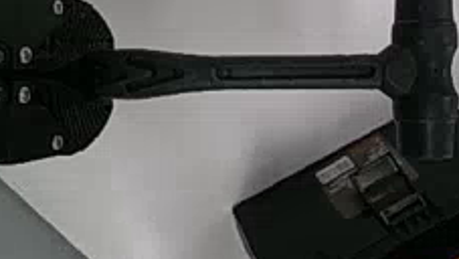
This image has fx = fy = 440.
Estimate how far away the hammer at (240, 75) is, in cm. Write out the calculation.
Physical span ≈ 13.8 cm
Edges: (100, 80), (450, 70)
Span in the image = √((450 − 100)² + (80 − 70)²) = 350 px
Distance = focal length × physical span ÷ span in the image = 440 × 13.8 ÷ 350 = 17.3 cm
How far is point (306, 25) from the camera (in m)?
0.415
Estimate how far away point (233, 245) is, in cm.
60.5
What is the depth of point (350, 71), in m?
0.178
